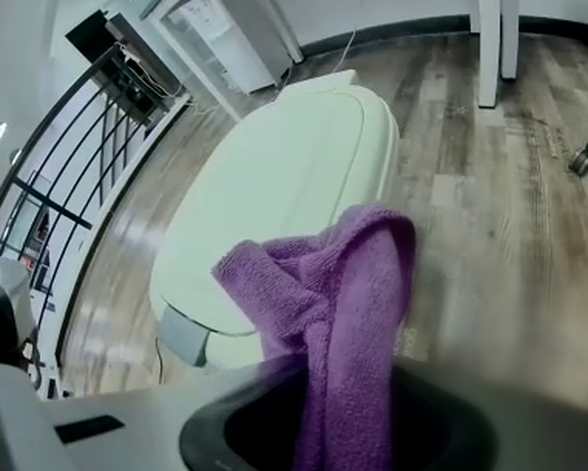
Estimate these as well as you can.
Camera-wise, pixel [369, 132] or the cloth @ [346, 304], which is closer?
The cloth @ [346, 304].
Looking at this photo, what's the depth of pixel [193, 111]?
Approximately 2.124 m.
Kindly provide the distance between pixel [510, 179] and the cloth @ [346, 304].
Approximately 0.632 m.
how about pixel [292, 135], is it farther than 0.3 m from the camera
No.
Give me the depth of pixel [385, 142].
Approximately 0.160 m.
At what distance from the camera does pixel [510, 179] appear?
Approximately 0.422 m.
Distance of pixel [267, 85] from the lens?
Approximately 1.399 m.
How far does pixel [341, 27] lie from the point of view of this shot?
Approximately 1.114 m.
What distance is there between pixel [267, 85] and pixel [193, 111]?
Approximately 1.110 m.
